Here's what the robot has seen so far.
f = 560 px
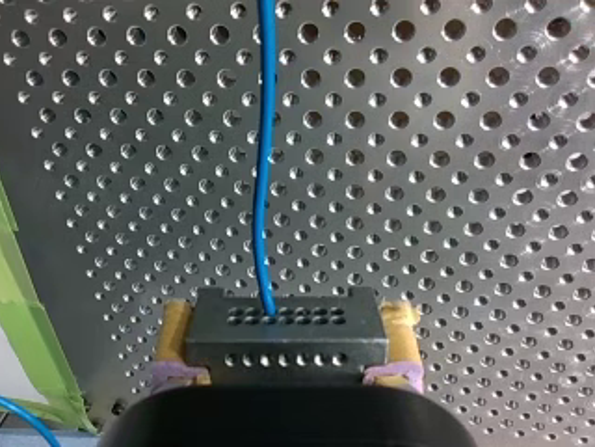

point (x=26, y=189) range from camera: 0.325 meters
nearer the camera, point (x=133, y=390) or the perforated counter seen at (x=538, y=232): The perforated counter seen at (x=538, y=232)
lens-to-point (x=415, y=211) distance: 0.294 meters
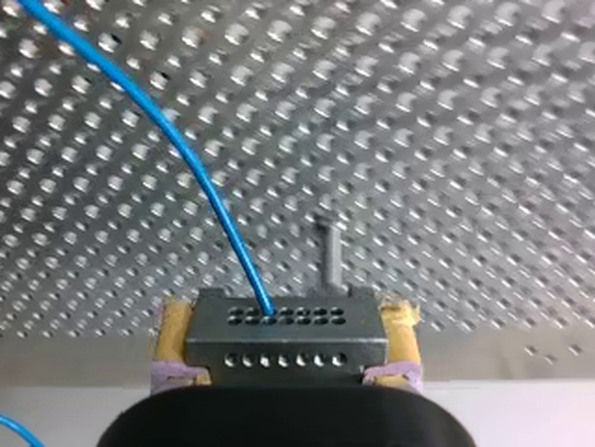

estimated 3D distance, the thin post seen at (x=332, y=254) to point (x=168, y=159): 0.105 meters
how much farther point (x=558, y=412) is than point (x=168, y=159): 0.139 meters
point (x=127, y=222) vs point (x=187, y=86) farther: Point (x=127, y=222)
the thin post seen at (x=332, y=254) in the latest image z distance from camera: 0.317 meters
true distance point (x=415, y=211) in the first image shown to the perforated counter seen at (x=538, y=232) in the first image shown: 0.061 meters
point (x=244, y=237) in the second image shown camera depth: 0.339 meters
